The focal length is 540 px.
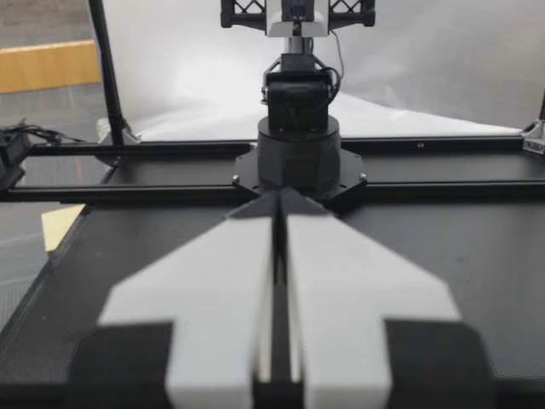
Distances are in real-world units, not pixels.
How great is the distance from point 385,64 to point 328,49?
4.10 inches

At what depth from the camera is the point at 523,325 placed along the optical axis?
1.538 feet

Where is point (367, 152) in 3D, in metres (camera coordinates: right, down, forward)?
(0.142, -0.088, 0.793)

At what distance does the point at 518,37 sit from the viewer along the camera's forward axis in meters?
0.887

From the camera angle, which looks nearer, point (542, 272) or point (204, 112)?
point (542, 272)

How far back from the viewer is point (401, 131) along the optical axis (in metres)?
0.878

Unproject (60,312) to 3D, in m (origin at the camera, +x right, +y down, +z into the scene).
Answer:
(-0.194, 0.093, 0.502)

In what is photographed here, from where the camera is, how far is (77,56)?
268.7cm

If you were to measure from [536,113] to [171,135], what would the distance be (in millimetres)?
625

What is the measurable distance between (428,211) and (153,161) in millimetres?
391

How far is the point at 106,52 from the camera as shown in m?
0.822

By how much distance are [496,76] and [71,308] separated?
0.780m

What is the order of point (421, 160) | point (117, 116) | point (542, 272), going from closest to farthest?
1. point (542, 272)
2. point (421, 160)
3. point (117, 116)

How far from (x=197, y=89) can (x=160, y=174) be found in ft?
0.796

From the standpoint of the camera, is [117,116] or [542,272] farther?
[117,116]

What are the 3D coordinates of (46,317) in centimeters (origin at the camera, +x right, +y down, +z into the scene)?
(-20.5, 9.7, 49.7)

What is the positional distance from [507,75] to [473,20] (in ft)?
0.371

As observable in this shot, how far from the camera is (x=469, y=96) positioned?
95.4 cm

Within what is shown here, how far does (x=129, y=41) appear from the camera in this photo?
0.857m

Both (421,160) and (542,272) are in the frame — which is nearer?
(542,272)

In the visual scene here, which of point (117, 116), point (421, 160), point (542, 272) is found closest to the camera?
point (542, 272)

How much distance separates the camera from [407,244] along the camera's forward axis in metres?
0.583

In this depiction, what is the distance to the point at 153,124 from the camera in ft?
2.974
